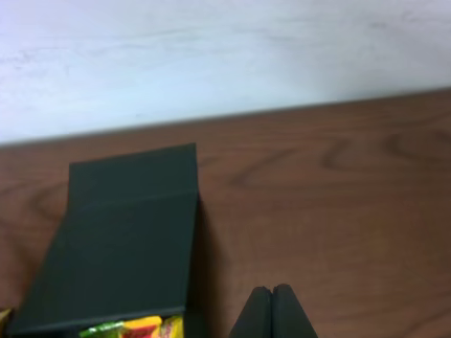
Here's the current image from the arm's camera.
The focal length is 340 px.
What is the Euclidean distance from the gripper fingertips to the dark lid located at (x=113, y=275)?
Answer: roughly 36.2 cm
In end-effector terms, how much left/right and up/down until the tool tip points at the nut packet located at (x=140, y=331)?
Answer: 14.9 cm to the left, then 24.7 cm down
the depth at the nut packet located at (x=140, y=331)?
Answer: roughly 39.5 cm
